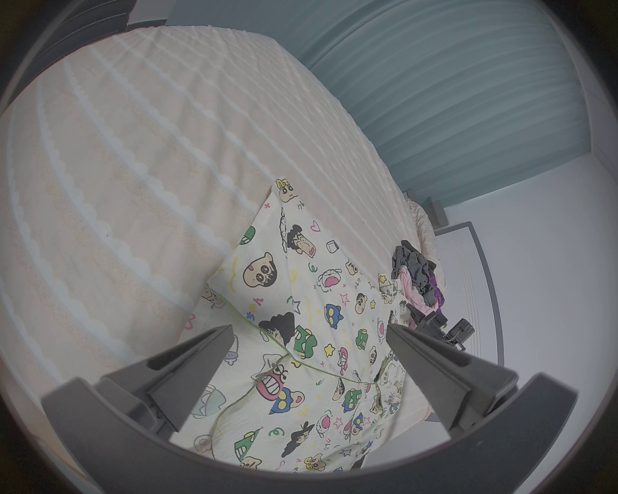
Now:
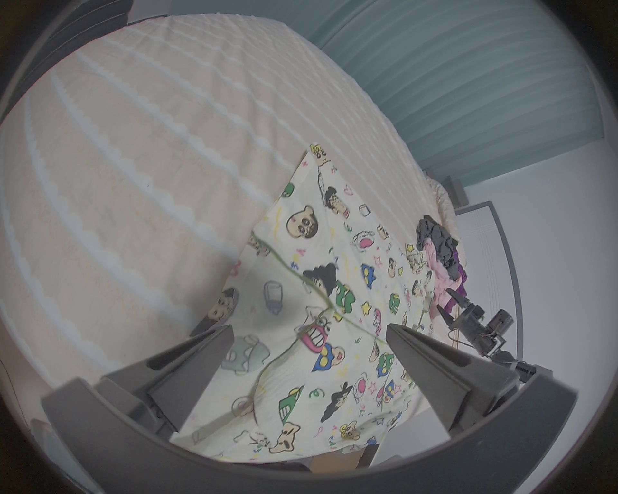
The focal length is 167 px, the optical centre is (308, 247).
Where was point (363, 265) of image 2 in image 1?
[328, 306]
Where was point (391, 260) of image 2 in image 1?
[360, 295]
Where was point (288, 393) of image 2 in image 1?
[243, 436]
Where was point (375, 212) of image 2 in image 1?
[346, 246]
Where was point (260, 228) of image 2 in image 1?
[215, 280]
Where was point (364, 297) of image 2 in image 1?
[327, 339]
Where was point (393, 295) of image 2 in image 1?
[361, 331]
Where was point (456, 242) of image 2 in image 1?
[434, 266]
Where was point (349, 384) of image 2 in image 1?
[310, 423]
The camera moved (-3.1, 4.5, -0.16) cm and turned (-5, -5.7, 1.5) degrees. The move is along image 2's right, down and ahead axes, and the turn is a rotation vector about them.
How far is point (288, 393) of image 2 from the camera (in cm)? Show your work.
In image 1: (243, 436)
Lens distortion: too large to triangulate
Estimated depth: about 13.1 cm
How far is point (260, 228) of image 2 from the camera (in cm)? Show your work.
In image 1: (215, 280)
Lens distortion: too large to triangulate
Estimated depth: about 18.2 cm
